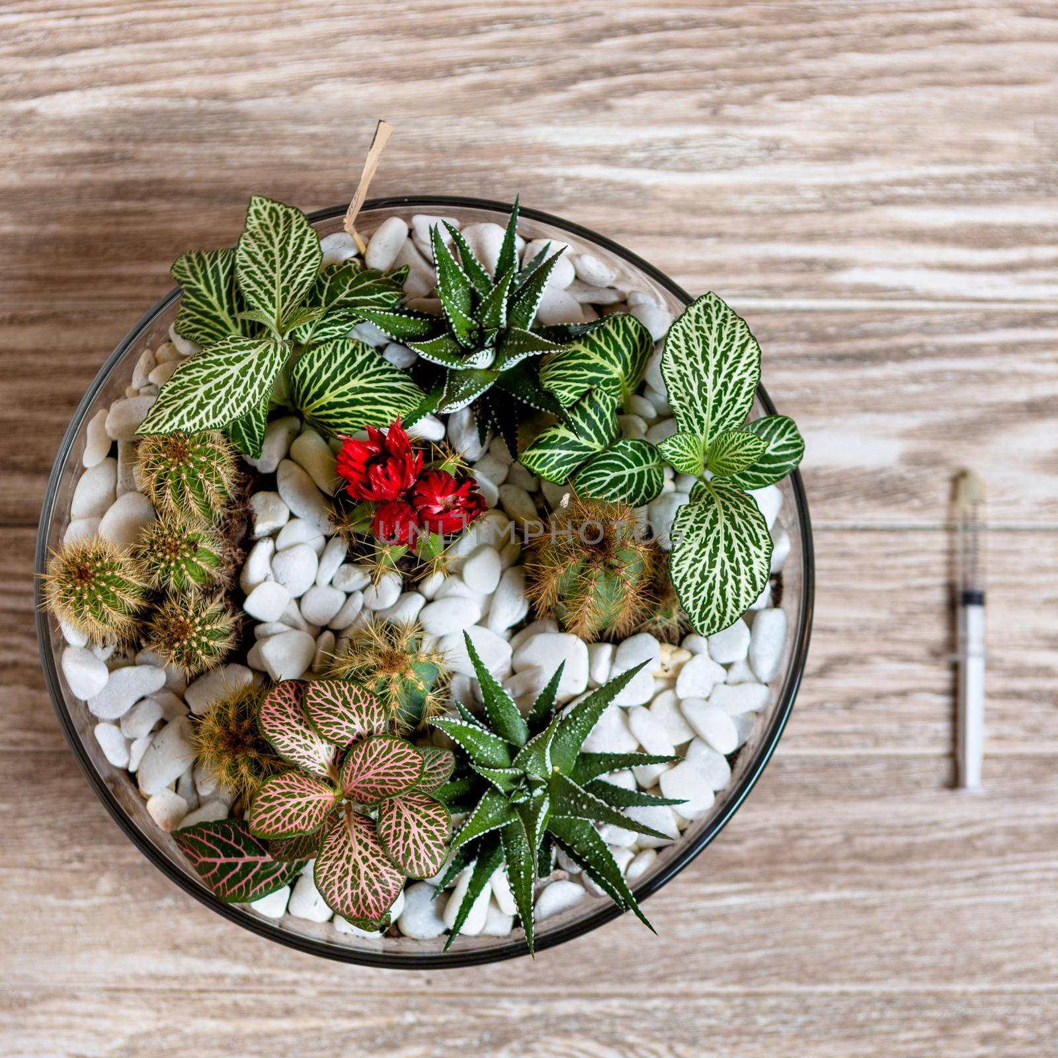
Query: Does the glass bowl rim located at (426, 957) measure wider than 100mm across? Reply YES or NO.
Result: YES.
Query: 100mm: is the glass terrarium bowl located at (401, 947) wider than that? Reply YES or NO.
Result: YES.
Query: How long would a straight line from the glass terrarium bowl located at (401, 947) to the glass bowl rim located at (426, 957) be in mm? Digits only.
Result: 9
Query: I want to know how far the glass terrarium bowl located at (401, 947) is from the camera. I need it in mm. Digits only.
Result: 428
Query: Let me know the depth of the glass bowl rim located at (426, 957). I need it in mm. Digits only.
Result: 429
